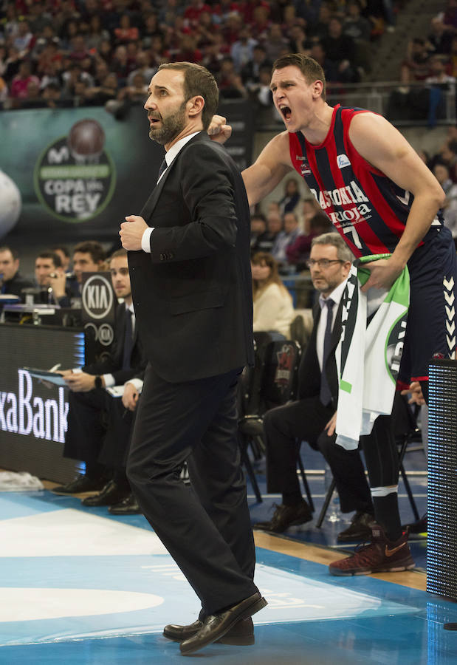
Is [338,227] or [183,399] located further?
[338,227]

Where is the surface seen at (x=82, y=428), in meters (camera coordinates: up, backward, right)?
(-0.58, -11.77, -0.88)

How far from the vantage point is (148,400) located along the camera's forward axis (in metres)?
6.18

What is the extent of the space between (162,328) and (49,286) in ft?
33.8

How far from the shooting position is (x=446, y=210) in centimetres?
2353

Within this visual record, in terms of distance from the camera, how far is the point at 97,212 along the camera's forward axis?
30.3m

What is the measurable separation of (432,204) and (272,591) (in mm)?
1649

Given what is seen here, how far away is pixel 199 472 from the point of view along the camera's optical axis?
647 centimetres

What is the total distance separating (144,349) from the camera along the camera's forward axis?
6.33 meters

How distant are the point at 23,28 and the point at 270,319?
2162cm

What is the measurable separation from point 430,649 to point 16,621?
148cm

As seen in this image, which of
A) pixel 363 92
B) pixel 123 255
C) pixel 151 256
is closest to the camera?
pixel 151 256

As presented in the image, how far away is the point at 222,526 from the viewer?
21.0ft

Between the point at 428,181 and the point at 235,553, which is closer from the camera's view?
the point at 235,553

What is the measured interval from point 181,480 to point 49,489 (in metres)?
6.44

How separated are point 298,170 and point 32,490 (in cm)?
481

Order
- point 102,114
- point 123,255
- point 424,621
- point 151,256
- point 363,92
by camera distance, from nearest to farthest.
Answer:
point 151,256 < point 424,621 < point 123,255 < point 363,92 < point 102,114

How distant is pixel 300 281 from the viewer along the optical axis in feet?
70.1

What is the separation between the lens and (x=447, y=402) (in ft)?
24.8

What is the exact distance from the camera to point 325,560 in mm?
9133

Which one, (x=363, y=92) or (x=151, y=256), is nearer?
(x=151, y=256)

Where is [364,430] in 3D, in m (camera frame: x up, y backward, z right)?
(-0.40, -8.10, 0.56)

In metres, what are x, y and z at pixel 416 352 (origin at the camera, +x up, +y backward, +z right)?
(-0.08, -8.14, 0.78)
